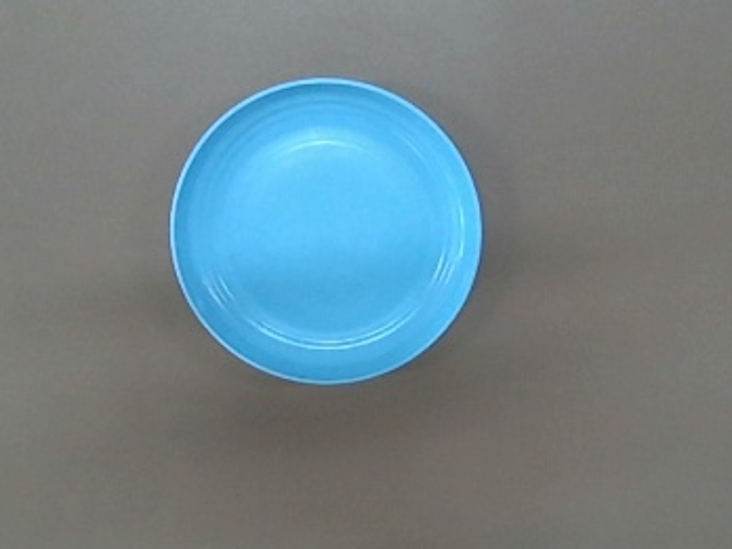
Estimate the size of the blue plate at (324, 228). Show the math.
True size ≈ 19.7 cm
Opposite edges: (171, 232), (480, 232)
Apparent size = 480 - 171 = 309 px
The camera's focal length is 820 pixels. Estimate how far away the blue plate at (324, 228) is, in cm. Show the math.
Depth = focal length × true size / apparent size = 820 × 19.7 / 309 = 52.3 cm
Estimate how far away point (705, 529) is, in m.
0.59
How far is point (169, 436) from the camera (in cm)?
57.5
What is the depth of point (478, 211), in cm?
51.2
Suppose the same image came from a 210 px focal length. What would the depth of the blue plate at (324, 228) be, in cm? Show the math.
Depth = focal length × true size / apparent size = 210 × 19.7 / 309 = 13.4 cm
